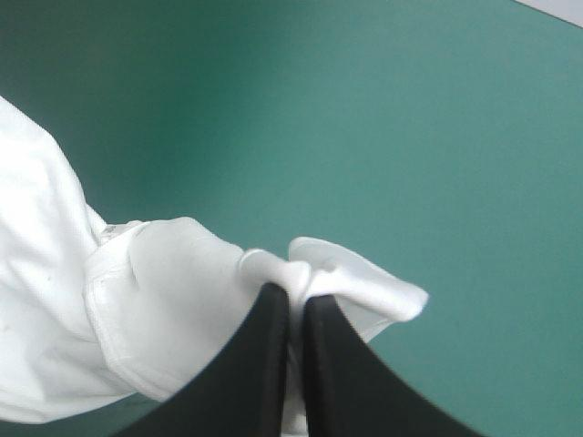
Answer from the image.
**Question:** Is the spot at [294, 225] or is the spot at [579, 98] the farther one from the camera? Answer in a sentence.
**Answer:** The spot at [579, 98] is further.

